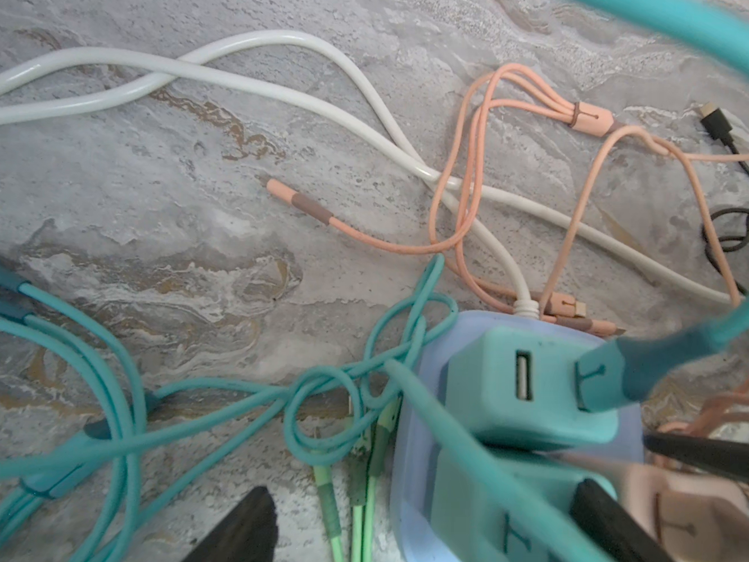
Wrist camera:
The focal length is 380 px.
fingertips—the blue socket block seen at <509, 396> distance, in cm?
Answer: 3.4cm
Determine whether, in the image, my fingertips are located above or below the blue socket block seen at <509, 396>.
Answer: below
